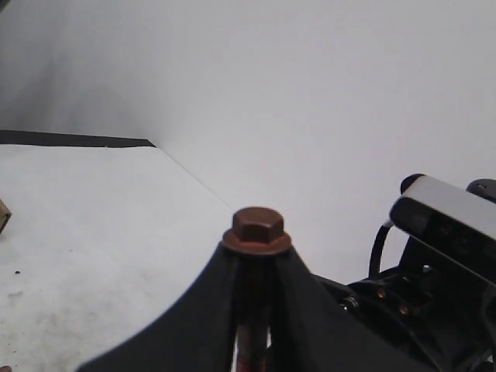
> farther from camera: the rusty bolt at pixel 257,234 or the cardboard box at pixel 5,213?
The cardboard box
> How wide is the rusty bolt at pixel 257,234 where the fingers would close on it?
About 16 mm
